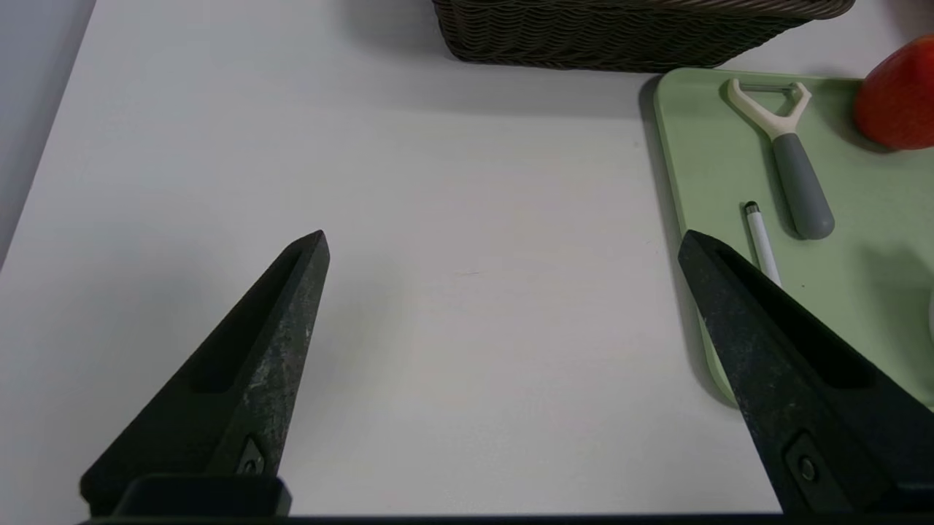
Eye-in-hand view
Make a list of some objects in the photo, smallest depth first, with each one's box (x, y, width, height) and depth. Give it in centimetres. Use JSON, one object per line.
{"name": "white marker", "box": [744, 201, 37, 86], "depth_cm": 32.8}
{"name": "gray handled vegetable peeler", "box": [727, 78, 108, 162], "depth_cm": 33.0}
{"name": "green cutting board", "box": [655, 69, 279, 338], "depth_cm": 33.5}
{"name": "dark brown wicker basket", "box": [433, 0, 421, 72], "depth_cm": 33.5}
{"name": "red apple", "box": [854, 35, 80, 114], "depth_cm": 35.1}

